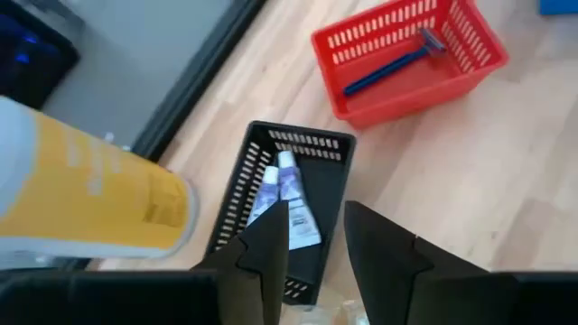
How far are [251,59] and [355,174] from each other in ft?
0.725

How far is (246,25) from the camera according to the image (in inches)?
16.53

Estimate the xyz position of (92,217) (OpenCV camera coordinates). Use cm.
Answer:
(-15.7, 4.1, 22.8)

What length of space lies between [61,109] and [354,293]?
2.267 metres

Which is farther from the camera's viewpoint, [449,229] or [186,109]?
[186,109]

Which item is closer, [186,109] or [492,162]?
[492,162]

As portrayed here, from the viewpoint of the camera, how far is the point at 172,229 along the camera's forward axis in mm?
314

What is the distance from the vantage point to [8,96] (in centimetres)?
179.1

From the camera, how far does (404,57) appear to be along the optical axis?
32.1cm

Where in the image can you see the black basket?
(289, 208)

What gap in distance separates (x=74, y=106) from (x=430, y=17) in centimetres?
217.5

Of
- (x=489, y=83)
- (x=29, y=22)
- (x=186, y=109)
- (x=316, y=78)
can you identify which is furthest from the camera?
(x=29, y=22)

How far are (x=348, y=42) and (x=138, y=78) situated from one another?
1.762 metres

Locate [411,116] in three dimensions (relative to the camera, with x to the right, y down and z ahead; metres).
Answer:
(0.128, -0.052, 0.311)

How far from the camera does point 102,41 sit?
195.6cm

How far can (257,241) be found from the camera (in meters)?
0.073

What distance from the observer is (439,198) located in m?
0.278

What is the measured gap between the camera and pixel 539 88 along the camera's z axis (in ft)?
0.921
